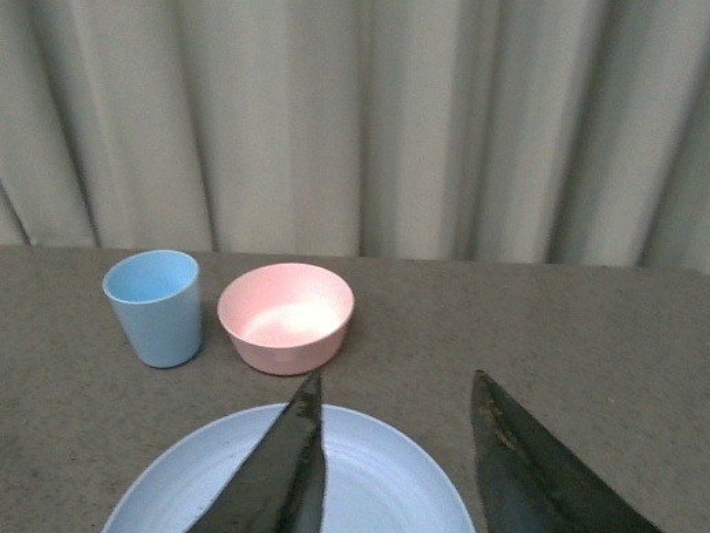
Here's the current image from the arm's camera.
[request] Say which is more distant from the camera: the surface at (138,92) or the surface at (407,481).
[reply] surface at (138,92)
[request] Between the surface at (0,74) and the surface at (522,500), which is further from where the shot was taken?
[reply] surface at (0,74)
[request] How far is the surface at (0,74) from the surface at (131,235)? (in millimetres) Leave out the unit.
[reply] 204
